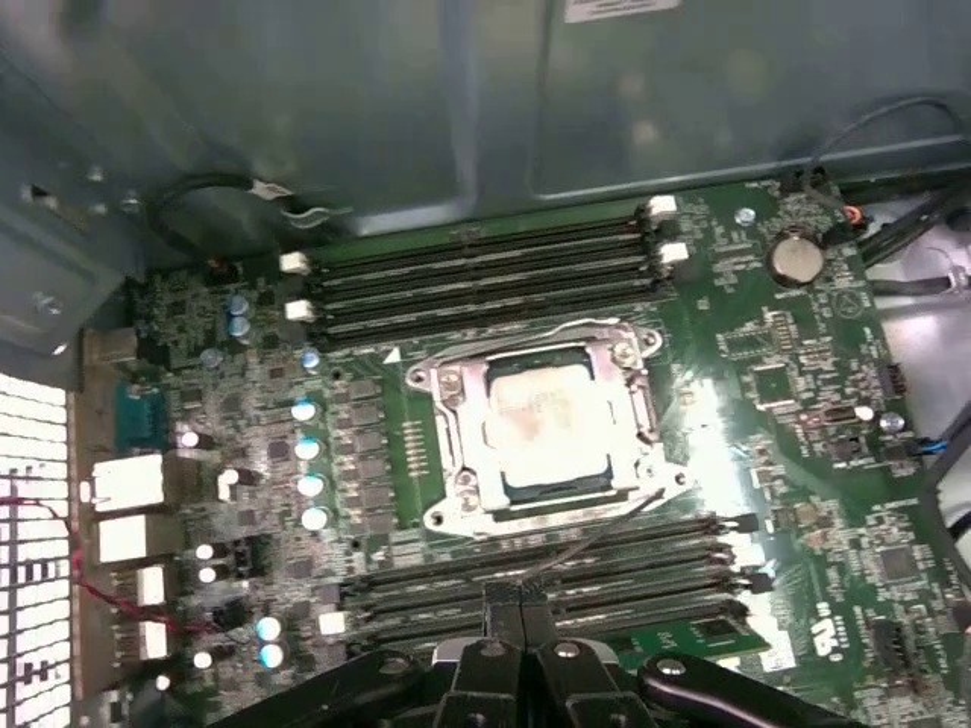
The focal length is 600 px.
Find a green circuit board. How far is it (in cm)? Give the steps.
Location: (783, 564)
Edge pixels: (182, 523), (909, 448)
Size in pixels = √((909 − 182)² + (523 − 448)²) = 731 px
Actual size ≈ 28.2 cm
Distance from the camera = focal length × actual size ÷ size in pixels = 600 × 28.2 ÷ 731 = 23.1 cm
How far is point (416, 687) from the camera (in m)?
0.104
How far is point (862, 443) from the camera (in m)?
0.233
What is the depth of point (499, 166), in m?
0.221
